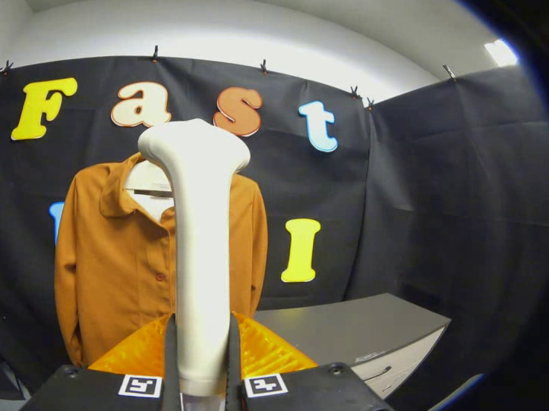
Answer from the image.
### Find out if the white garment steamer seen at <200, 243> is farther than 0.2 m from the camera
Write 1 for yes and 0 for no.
0

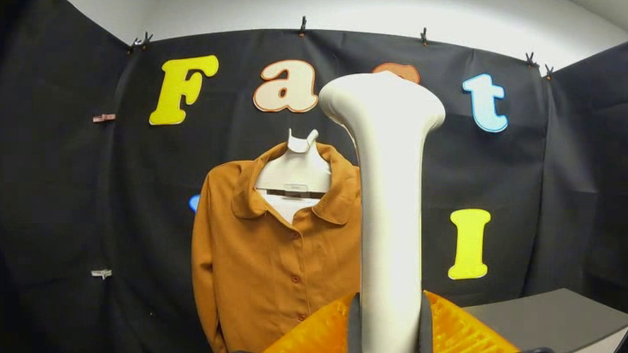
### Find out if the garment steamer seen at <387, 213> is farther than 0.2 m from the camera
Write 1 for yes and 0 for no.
0

